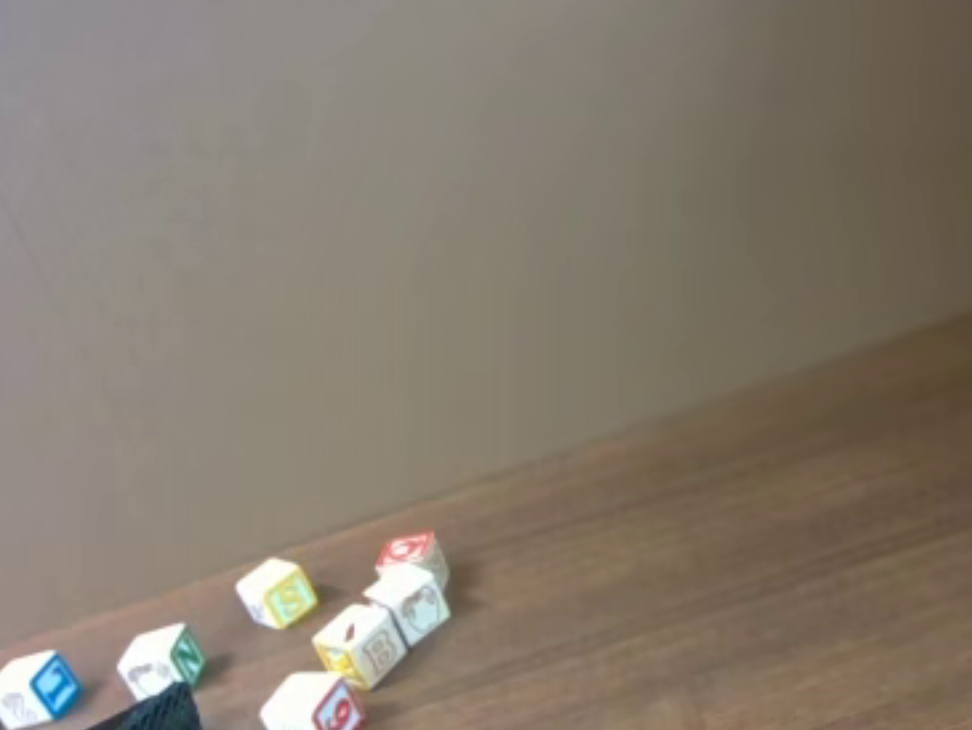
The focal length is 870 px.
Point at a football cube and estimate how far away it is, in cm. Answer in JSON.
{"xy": [280, 598], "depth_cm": 52.4}
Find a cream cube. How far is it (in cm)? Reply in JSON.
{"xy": [310, 715], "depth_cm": 39.4}
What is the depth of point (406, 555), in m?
0.501
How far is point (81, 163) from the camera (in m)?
0.521
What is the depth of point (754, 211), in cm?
61.5
